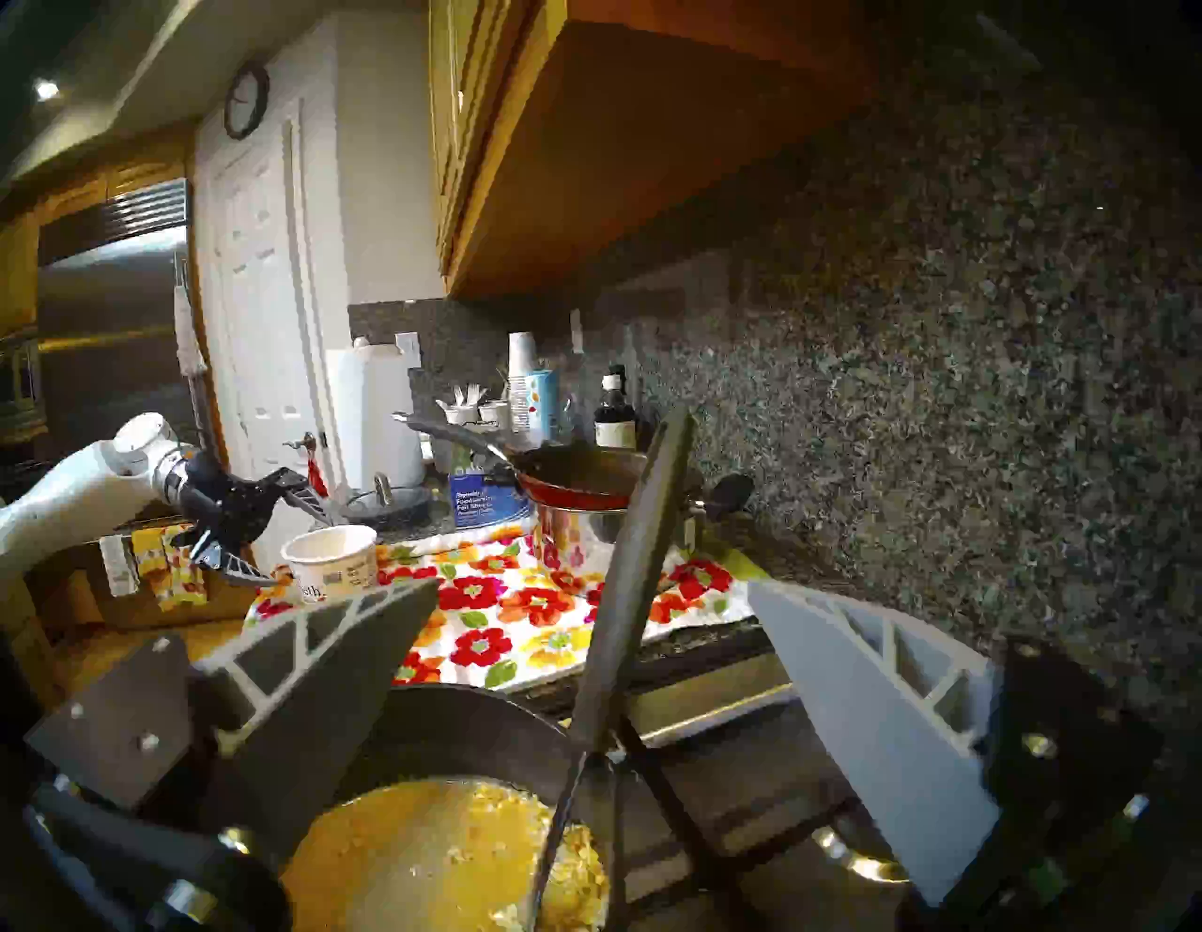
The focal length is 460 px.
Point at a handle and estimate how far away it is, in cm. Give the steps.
Position in the image: (653, 512)
Edge pixels: (608, 570), (656, 585)
Span in pixels = sqrt((656 - 608)^2 + (585 - 570)^2) = 50 px
Physical span: about 1.7 cm
Depth = focal length * physical span / span in pixels = 460 * 1.7 / 50 = 15.6 cm
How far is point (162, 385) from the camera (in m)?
1.758
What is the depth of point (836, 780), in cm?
21.8
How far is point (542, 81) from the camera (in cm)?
30.9
